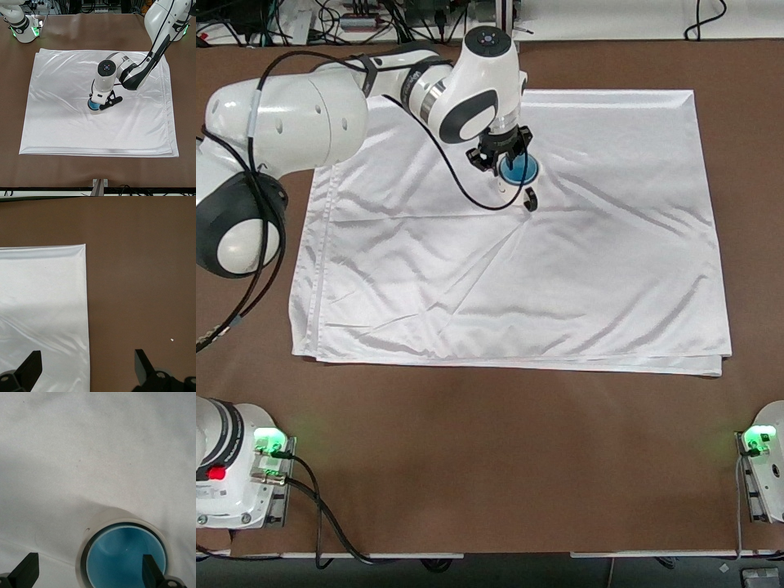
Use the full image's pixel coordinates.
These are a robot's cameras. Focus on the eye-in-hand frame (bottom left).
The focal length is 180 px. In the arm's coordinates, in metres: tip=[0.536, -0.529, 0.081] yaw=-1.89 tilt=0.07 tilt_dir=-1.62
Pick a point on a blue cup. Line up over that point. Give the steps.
Blue cup: at (123, 566)
Going straight down, the gripper lands at: (91, 562)
Offset right in the picture ≈ 0.039 m
Offset up in the picture ≈ -0.028 m
Picture right, in the arm's axes = (cos(yaw), sin(yaw)) = (cos(-1.89), sin(-1.89)) = (-0.314, -0.949)
Picture up, in the arm's axes = (-sin(yaw), cos(yaw)) = (0.949, -0.314)
Move = offset right * picture right + offset up * picture up = 0.039 * (-0.314, -0.949) + (-0.028) * (0.949, -0.314) = (-0.039, -0.028) m
New position = tip + move = (0.536, -0.529) + (-0.039, -0.028) = (0.497, -0.557) m
Distance to move = sqrt((-0.039)^2 + (-0.028)^2) = 0.048 m
Lined up before the move (within 0.02 m)? 0.048 >= 0.02, so no
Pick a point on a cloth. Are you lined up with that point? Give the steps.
Cloth: at (91, 452)
Going straight down, the gripper lands at: (91, 562)
Offset right in the picture ≈ 0.003 m
Offset up in the picture ≈ 0.114 m
Picture right, in the arm's axes = (cos(yaw), sin(yaw)) = (cos(-1.89), sin(-1.89)) = (-0.314, -0.949)
Picture up, in the arm's axes = (-sin(yaw), cos(yaw)) = (0.949, -0.314)
Move = offset right * picture right + offset up * picture up = 0.003 * (-0.314, -0.949) + 0.114 * (0.949, -0.314) = (0.107, -0.039) m
New position = tip + move = (0.536, -0.529) + (0.107, -0.039) = (0.643, -0.568) m
Distance to move = sqrt(0.107^2 + (-0.039)^2) = 0.114 m
Lined up (within 0.02 m)? 0.114 >= 0.02, so no
